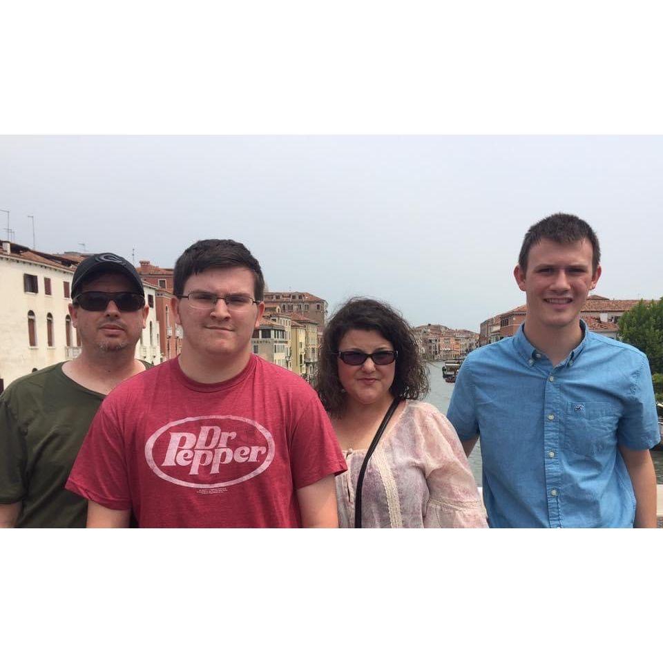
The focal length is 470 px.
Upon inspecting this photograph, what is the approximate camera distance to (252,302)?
1.23 m

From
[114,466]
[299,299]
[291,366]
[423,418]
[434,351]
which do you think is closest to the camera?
[114,466]

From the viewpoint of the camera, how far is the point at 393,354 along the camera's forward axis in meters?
1.46

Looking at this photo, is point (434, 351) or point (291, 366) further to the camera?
point (291, 366)

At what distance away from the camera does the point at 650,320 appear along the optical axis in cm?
1531

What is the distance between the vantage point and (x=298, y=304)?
110 inches

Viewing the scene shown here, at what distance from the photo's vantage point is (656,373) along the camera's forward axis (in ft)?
63.1

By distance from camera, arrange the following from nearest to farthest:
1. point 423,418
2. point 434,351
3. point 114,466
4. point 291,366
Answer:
point 114,466
point 423,418
point 434,351
point 291,366

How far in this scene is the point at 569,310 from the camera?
1.47 m

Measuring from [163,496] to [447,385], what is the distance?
291 cm

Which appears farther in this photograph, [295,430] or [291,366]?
[291,366]

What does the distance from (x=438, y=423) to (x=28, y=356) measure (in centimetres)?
777

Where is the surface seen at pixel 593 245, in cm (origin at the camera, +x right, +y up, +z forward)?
(83, 27, 148)

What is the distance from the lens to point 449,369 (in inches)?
136

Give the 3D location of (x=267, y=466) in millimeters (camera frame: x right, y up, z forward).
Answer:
(-157, -332, 1146)

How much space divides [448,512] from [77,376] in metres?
1.22

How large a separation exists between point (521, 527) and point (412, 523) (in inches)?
19.0

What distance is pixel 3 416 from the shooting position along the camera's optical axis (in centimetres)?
141

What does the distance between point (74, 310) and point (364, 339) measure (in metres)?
0.95

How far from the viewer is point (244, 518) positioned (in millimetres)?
1146

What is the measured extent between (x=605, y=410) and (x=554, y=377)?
0.18 m

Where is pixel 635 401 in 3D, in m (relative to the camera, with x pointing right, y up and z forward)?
(0.98, -0.23, 1.50)

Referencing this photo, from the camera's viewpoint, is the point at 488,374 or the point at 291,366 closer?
the point at 488,374
